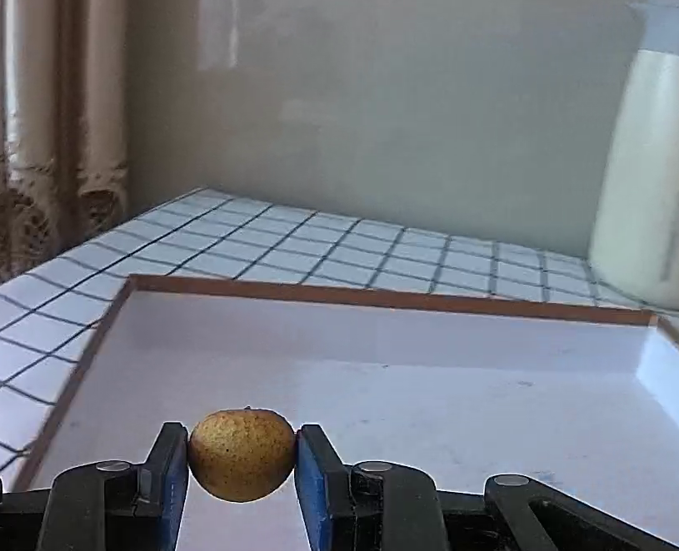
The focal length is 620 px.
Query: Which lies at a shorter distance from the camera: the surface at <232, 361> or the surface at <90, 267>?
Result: surface at <232, 361>
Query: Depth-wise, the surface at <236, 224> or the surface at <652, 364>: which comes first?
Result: surface at <652, 364>
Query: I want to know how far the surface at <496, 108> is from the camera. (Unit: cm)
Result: 60.0
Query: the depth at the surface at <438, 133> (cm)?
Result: 62.4
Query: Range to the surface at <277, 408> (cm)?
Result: 30.5
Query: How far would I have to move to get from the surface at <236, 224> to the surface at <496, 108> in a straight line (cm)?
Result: 28.5
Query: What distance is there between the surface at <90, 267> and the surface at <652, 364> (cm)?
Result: 40.7
